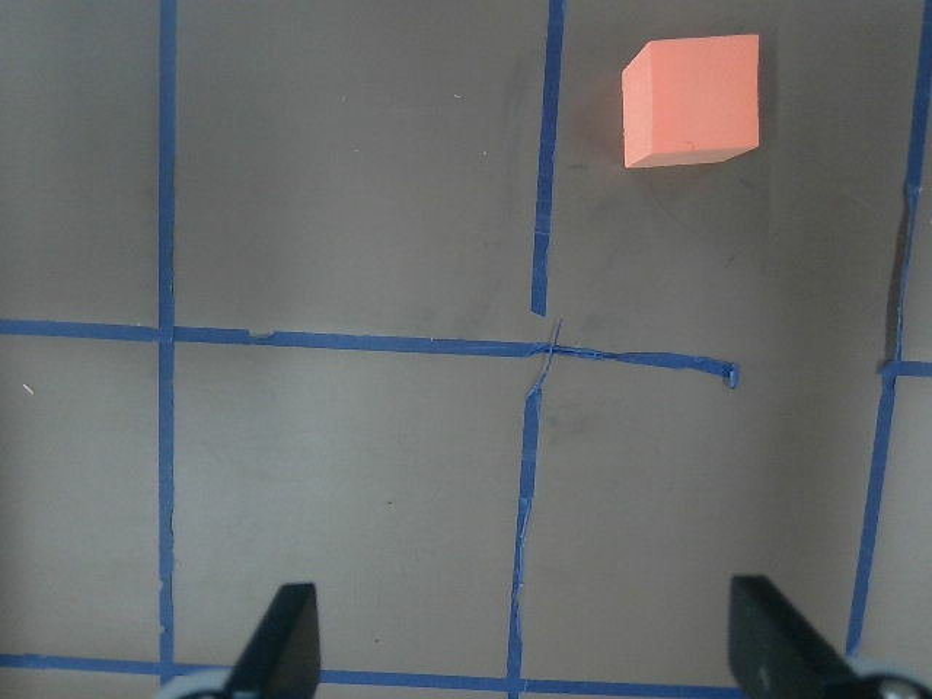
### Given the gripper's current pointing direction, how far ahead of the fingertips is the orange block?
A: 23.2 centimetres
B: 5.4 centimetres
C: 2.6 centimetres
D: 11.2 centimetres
A: 23.2 centimetres

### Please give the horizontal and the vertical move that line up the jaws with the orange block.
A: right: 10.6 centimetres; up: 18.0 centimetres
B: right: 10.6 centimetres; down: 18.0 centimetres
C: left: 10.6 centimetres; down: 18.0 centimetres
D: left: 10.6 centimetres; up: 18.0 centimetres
A: right: 10.6 centimetres; up: 18.0 centimetres

